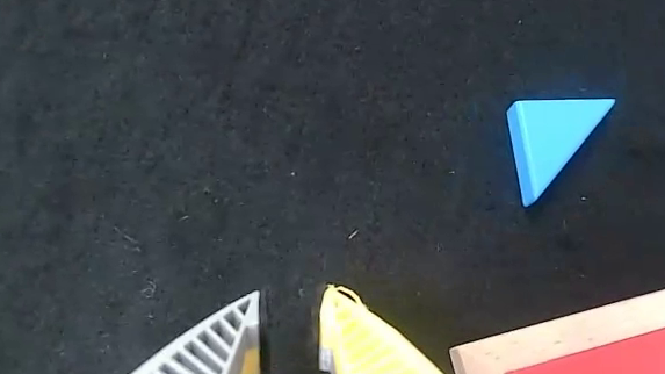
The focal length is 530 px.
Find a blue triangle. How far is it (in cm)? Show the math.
Location: (549, 142)
Edges: (511, 106), (572, 155)
Size in pixels = sqrt((572 - 511)**2 + (155 - 106)**2) = 78 px
Physical size ~ 2.4 cm
Distance = focal length * physical size / size in pixels = 530 * 2.4 / 78 = 16.3 cm
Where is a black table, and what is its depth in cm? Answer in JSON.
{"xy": [109, 94], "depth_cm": 17.4}
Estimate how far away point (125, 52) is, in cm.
17.9
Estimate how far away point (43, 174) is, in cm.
16.6
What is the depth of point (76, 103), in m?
0.173
